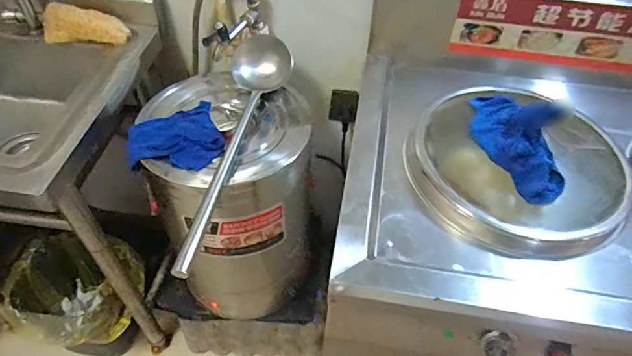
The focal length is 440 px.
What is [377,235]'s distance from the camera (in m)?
0.615

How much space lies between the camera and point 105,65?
87.6 cm

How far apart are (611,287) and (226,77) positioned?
741mm

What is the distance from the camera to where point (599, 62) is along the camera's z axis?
803 mm

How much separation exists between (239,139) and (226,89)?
0.171m

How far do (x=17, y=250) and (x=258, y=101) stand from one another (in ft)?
2.880

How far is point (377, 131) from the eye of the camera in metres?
0.737

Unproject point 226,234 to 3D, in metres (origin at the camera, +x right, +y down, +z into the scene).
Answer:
(-0.163, 0.102, 0.809)

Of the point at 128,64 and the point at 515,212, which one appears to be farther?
the point at 128,64

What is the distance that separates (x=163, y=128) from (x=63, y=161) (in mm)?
165

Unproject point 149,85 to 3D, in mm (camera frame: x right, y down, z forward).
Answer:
(-408, -226, 1089)

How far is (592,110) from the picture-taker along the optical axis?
0.863 metres

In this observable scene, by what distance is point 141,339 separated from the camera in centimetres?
124.6

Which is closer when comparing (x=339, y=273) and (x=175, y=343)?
(x=339, y=273)

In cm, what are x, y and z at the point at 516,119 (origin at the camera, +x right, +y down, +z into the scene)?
(30.2, -8.8, 66.9)

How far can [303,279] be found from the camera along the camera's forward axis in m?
1.025

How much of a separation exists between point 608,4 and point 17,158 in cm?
99.9

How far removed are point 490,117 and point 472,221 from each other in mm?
169

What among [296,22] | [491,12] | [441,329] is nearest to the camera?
[441,329]

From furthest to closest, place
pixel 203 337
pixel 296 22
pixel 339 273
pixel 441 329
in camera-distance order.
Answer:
pixel 203 337
pixel 296 22
pixel 441 329
pixel 339 273

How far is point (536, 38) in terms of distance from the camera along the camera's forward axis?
79.7 centimetres

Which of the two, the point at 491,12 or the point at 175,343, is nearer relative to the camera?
the point at 491,12

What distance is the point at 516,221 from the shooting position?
24.21 inches
